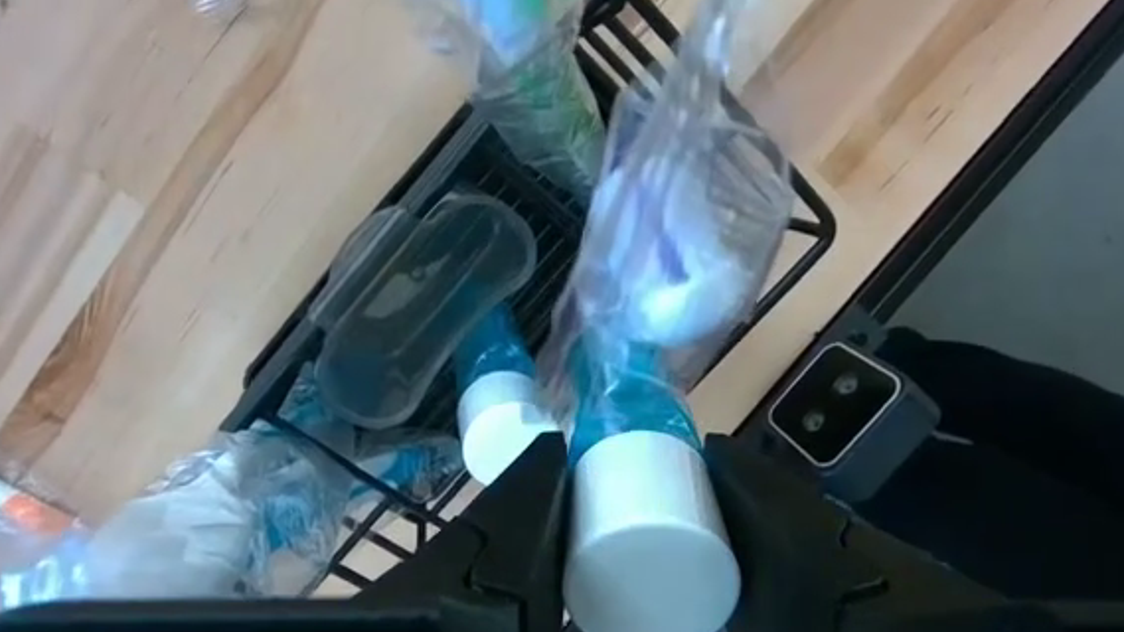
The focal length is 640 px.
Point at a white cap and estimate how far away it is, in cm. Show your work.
Location: (652, 583)
Edges: (569, 543), (727, 543)
Size in pixels = 727 - 569 = 158 px
Real size: about 1.9 cm
Distance from the camera = focal length * real size / size in pixels = 640 * 1.9 / 158 = 7.7 cm
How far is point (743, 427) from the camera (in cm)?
27.8
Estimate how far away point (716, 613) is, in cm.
8.0
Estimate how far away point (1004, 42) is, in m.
0.246
